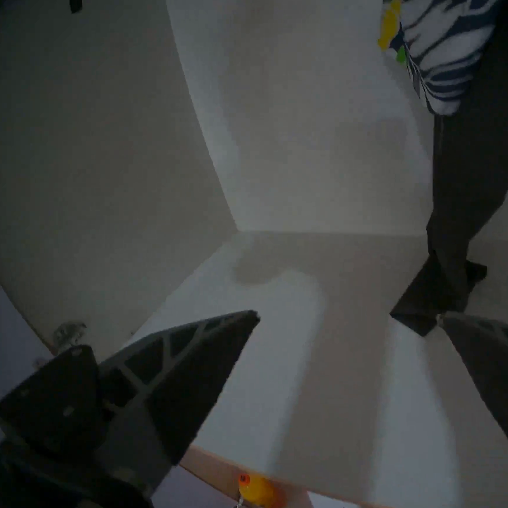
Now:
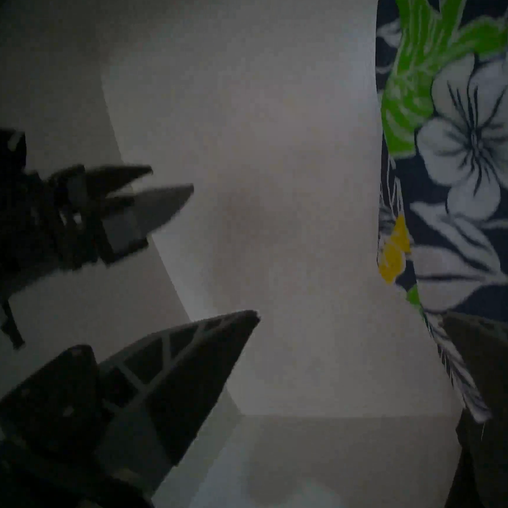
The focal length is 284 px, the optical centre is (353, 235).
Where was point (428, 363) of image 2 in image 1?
[409, 172]
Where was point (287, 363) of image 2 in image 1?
[283, 167]
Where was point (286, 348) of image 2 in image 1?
[283, 150]
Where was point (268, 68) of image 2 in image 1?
out of view
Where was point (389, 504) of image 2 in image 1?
[356, 285]
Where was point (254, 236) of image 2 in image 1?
[265, 27]
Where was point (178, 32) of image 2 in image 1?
out of view
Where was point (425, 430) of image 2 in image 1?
[398, 242]
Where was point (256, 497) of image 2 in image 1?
[238, 279]
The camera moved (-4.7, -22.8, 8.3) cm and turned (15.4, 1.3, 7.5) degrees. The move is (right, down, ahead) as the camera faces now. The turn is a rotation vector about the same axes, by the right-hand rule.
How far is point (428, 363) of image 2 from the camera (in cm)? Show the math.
Same point in image 1: (409, 172)
Lens distortion: too large to triangulate
Depth by eye ≈ 52.5 cm
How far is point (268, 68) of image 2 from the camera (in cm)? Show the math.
Same point in image 1: out of view, so can't triangulate
Depth by eye ≈ 38.7 cm
